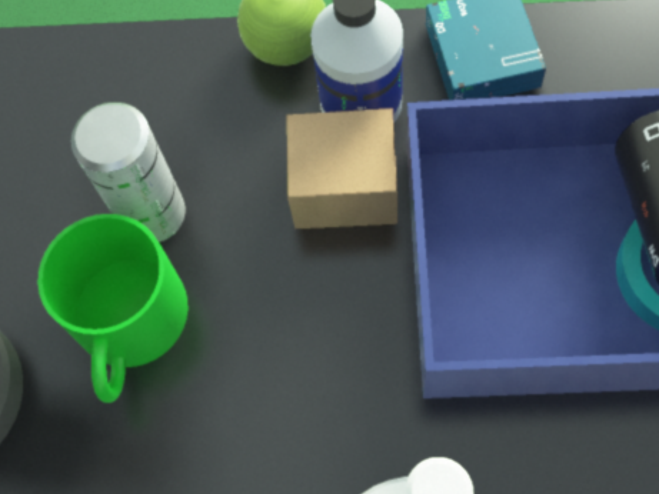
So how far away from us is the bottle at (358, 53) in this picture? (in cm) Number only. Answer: 70.1
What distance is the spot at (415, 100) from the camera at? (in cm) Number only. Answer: 80.9
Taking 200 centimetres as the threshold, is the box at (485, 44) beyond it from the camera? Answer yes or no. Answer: no
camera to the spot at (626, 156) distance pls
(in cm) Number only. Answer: 70.4
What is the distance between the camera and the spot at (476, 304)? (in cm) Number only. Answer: 73.8
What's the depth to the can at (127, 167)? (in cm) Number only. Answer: 65.8
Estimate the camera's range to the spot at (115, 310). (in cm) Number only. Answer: 75.3
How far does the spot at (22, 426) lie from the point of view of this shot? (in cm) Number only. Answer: 72.8
